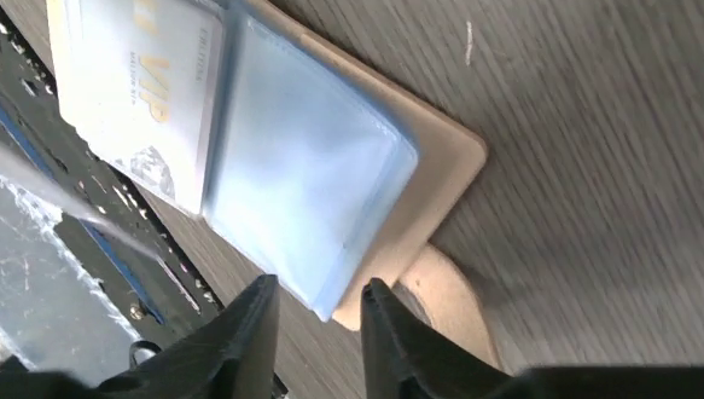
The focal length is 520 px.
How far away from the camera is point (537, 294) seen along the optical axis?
15.0 cm

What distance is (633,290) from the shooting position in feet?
0.437

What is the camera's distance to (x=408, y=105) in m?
0.134

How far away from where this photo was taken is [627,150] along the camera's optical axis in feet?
0.382

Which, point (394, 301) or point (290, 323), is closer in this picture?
point (394, 301)

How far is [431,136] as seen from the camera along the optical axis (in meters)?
0.135

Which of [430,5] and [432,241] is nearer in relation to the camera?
[430,5]

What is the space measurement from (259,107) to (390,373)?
99mm

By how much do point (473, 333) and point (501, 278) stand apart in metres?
0.019

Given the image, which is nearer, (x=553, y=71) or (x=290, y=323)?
(x=553, y=71)

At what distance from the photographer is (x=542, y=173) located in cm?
12.9

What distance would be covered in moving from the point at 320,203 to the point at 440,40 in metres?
0.062

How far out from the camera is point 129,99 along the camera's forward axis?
0.599 ft

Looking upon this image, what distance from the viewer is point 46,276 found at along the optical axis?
1.235 ft

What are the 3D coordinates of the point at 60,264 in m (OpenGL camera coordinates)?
(-0.198, -0.044, -0.343)

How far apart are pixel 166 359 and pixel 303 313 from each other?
13.9 cm

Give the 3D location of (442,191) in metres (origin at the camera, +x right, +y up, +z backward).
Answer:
(0.024, 0.002, -0.142)

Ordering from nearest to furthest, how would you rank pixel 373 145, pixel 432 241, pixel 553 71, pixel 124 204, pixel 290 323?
pixel 553 71 → pixel 373 145 → pixel 432 241 → pixel 290 323 → pixel 124 204

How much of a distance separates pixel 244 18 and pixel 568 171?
92 millimetres

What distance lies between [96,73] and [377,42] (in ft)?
0.362

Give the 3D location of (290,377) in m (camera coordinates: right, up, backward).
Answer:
(-0.032, -0.091, -0.261)

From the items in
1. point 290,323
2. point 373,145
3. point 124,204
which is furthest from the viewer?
point 124,204

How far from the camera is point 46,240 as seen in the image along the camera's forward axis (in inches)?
13.08
